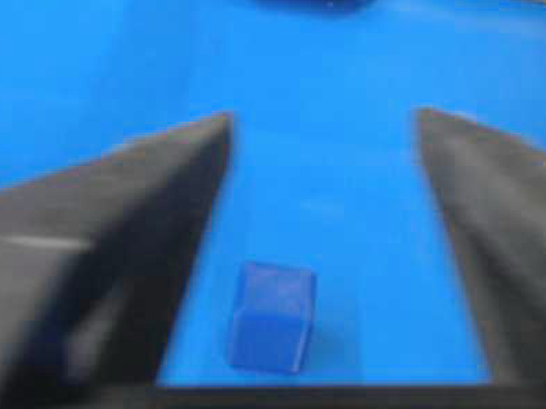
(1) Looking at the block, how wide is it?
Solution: 3.8 cm
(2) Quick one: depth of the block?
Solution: 42.5 cm
